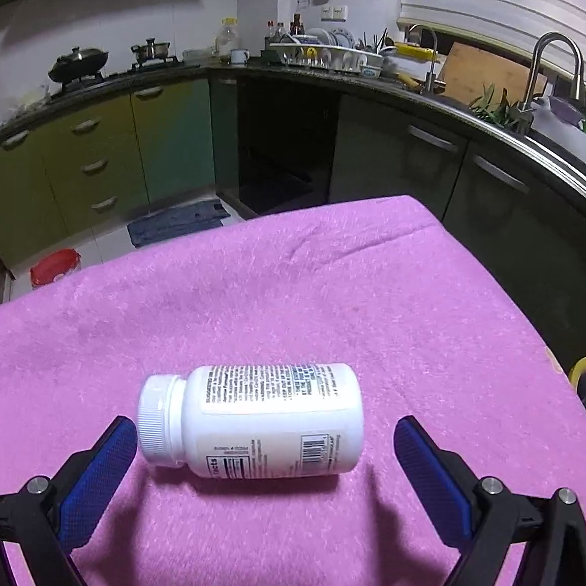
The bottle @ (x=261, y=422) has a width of 4.4 cm.
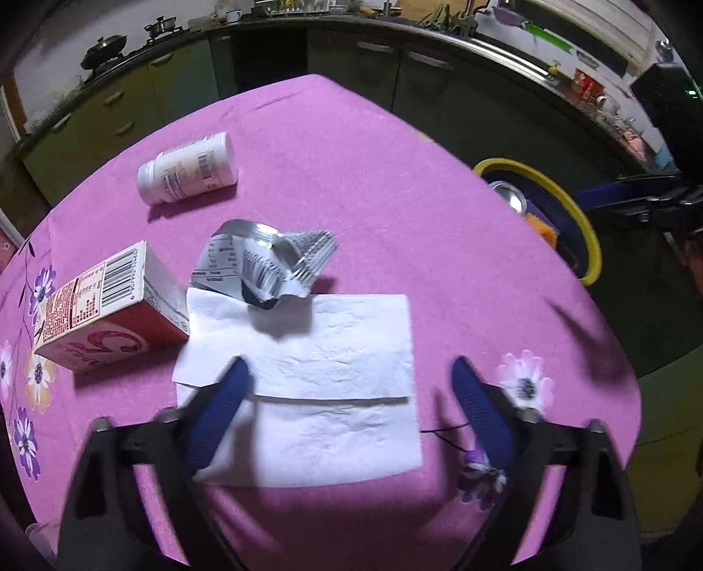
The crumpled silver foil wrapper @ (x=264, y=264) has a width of 3.8 cm.
